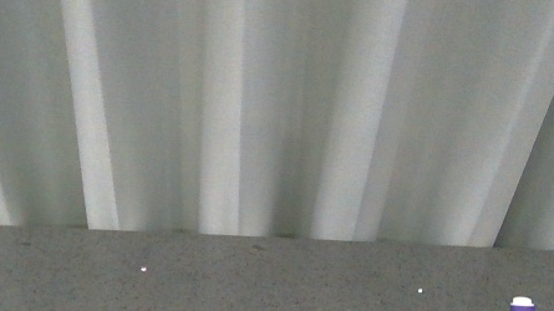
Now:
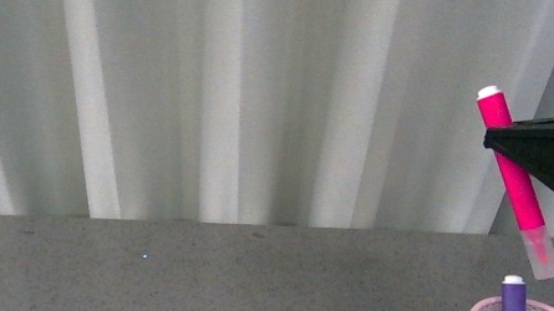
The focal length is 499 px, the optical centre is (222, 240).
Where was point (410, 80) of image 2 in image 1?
[414, 91]
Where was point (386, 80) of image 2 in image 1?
[390, 91]
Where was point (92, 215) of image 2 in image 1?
[90, 226]
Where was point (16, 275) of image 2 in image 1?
[12, 288]
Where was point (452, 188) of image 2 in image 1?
[456, 200]
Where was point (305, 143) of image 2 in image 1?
[307, 154]
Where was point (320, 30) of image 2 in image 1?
[323, 40]
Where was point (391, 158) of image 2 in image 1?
[394, 170]
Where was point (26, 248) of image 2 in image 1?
[23, 259]
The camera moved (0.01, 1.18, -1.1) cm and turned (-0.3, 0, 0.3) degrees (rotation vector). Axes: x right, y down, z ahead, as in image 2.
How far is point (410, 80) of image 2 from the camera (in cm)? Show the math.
Same point in image 1: (414, 91)
Lens distortion: small
With the camera's turn undone = (414, 91) rotated by (0.3, 0, -0.3) degrees = (414, 87)
Shift in y = 87 - 80 = 7 px, too small to triangulate
Depth ≈ 56.4 cm
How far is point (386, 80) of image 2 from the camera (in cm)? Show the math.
Same point in image 1: (390, 91)
Lens distortion: small
With the camera's turn undone = (390, 91) rotated by (0.3, 0, -0.3) degrees = (389, 87)
Shift in y = 87 - 80 = 7 px, too small to triangulate
Depth ≈ 54.4 cm
